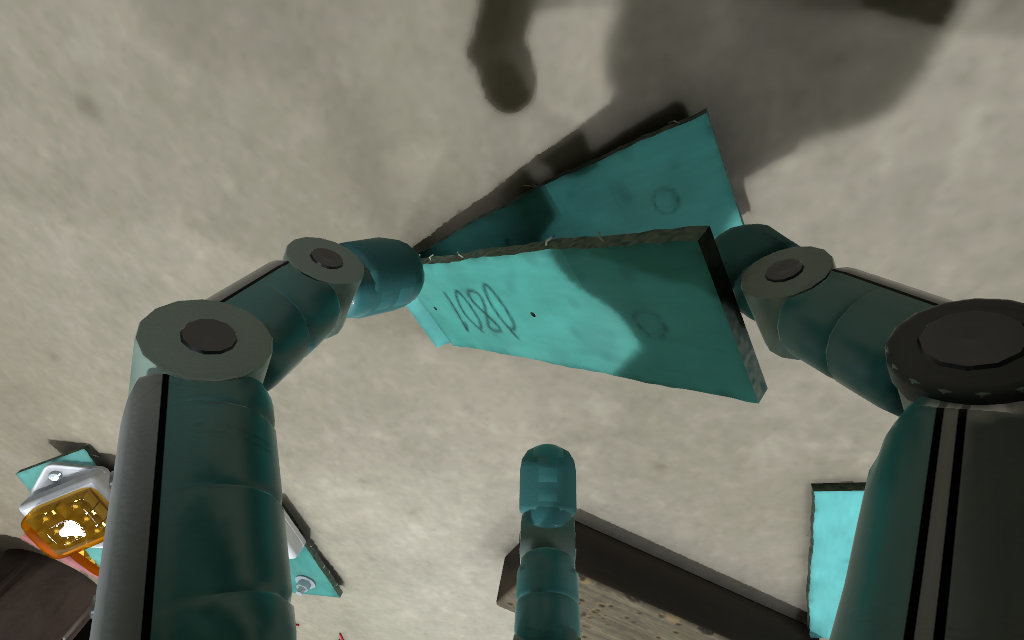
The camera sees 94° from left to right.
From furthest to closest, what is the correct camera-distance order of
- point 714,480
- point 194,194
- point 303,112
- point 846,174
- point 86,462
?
point 86,462
point 714,480
point 194,194
point 303,112
point 846,174

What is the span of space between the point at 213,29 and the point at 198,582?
0.659ft

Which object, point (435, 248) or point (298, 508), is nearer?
point (435, 248)

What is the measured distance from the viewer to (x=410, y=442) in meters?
0.295

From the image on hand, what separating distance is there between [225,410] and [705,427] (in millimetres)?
231

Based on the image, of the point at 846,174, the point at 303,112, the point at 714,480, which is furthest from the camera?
the point at 714,480

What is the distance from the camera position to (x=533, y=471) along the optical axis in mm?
150

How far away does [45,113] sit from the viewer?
20.9cm

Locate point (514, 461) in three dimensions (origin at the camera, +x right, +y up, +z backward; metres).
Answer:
(0.001, -0.084, -0.287)

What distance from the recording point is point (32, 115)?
0.211 m

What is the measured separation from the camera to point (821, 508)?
25.7cm

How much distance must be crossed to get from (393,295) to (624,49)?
0.114m

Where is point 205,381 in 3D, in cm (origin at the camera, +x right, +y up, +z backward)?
(-4.2, -0.8, -6.7)

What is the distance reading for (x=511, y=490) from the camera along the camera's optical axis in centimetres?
30.4

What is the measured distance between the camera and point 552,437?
27.0cm

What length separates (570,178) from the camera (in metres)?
0.179

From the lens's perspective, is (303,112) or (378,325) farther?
(378,325)

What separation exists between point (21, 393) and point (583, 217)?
413mm

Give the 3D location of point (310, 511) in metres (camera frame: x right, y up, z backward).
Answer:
(-0.151, -0.144, -0.363)

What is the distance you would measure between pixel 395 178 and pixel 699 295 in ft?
0.458

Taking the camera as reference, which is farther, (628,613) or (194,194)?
(628,613)

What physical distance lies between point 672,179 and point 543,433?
0.511 ft

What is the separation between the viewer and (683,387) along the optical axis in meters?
0.131
